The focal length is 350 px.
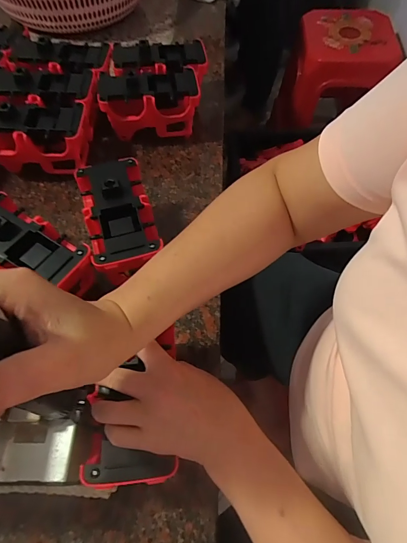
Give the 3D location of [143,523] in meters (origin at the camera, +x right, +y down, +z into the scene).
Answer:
(-0.059, 0.247, 0.337)

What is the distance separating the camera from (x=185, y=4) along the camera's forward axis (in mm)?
856

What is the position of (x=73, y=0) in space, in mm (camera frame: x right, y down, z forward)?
(-246, -513, 673)

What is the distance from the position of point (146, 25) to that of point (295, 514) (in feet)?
3.11

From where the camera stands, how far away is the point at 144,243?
39.3 centimetres

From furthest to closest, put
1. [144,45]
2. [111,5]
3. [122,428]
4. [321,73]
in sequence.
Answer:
1. [321,73]
2. [111,5]
3. [144,45]
4. [122,428]

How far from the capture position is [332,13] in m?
1.13

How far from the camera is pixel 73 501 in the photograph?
1.128 feet

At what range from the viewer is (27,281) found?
18.1cm

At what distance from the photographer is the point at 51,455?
29.4cm

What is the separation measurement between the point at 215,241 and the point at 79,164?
13.72 inches

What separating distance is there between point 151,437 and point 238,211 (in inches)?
7.88

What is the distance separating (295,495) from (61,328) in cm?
21.2

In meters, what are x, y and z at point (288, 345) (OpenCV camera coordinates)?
(0.147, 0.129, 0.593)

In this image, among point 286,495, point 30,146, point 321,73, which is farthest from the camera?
point 321,73

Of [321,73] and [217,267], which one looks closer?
[217,267]

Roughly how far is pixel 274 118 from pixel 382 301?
157.5 centimetres

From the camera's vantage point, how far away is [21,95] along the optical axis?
530 mm

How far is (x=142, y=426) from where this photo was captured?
0.28 meters

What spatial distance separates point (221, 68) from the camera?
718 mm

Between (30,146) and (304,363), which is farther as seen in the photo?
(30,146)

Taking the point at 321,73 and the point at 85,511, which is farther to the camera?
the point at 321,73

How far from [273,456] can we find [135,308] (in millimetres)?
165
